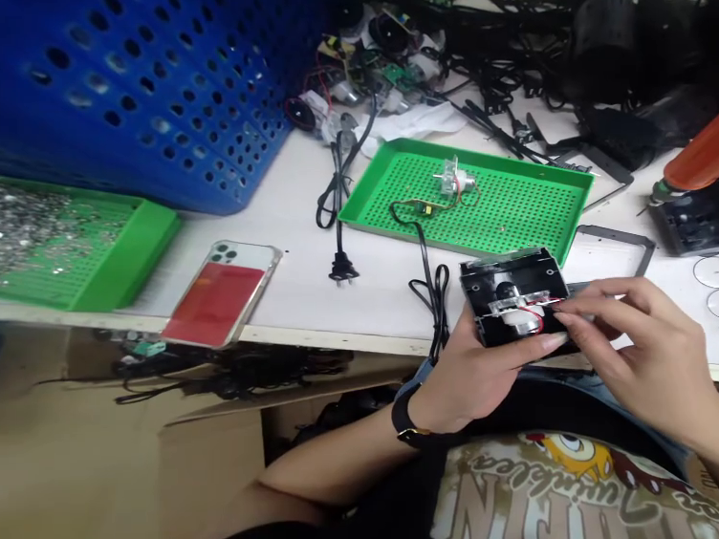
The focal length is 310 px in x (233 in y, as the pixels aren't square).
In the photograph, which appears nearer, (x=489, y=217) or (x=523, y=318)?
(x=523, y=318)

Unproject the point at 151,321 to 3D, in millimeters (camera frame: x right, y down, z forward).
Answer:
(-204, 76, 445)

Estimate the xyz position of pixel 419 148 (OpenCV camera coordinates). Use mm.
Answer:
(69, -191, 381)

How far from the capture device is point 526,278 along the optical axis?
8.44 inches

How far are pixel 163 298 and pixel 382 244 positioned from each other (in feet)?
0.81

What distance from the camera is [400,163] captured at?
0.39m

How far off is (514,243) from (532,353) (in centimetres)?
17.9

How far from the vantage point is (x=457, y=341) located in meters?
0.21

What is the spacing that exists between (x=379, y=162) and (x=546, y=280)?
0.28m

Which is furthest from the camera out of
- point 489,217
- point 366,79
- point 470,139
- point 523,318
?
point 366,79

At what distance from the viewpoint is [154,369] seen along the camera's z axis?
2.653 ft

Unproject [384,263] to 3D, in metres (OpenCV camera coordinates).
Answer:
(0.027, -0.010, 0.365)

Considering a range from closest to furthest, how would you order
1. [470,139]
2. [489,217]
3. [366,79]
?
[489,217]
[470,139]
[366,79]

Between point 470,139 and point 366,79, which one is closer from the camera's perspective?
point 470,139

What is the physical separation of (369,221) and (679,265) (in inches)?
14.05

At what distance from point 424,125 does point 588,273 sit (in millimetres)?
307

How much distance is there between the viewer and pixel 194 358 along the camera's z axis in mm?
771

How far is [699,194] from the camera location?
228 mm

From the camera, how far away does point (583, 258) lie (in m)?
0.28

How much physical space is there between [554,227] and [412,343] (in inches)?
8.90

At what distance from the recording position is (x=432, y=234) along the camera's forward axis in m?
0.34

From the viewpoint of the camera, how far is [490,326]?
0.20 m
